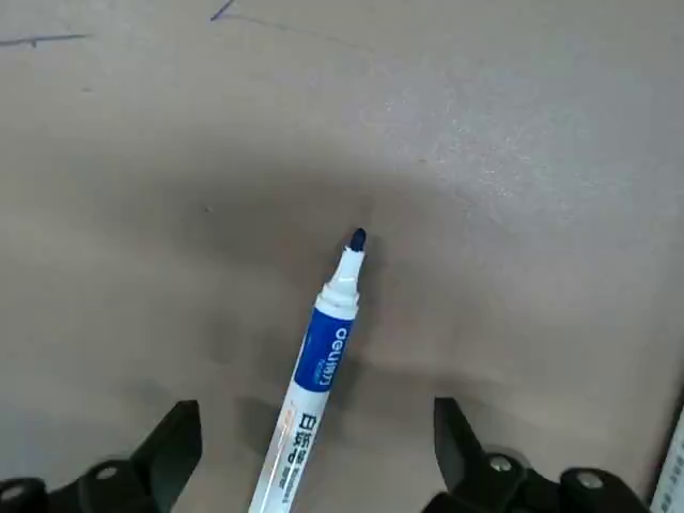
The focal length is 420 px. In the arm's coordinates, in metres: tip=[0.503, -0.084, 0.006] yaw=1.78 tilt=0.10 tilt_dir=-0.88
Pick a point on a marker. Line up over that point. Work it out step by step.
Marker: pixel (310, 389)
Where the gripper would land: (320, 403)
Offset right in the picture ≈ -0.003 m
Offset up in the picture ≈ 0.010 m
Picture right, in the arm's axes = (cos(yaw), sin(yaw)) = (cos(1.78), sin(1.78)) = (-0.208, 0.978)
Picture up, in the arm's axes = (-sin(yaw), cos(yaw)) = (-0.978, -0.208)
Move = offset right · picture right + offset up · picture up = -0.003 · (-0.208, 0.978) + 0.010 · (-0.978, -0.208) = (-0.009, -0.005) m
Goal = tip + move = (0.503, -0.084) + (-0.009, -0.005) = (0.494, -0.089) m
Distance to move = √((-0.009)² + (-0.005)²) = 0.010 m
Lined up before moving (within 0.02 m)? 0.010 < 0.02, so yes
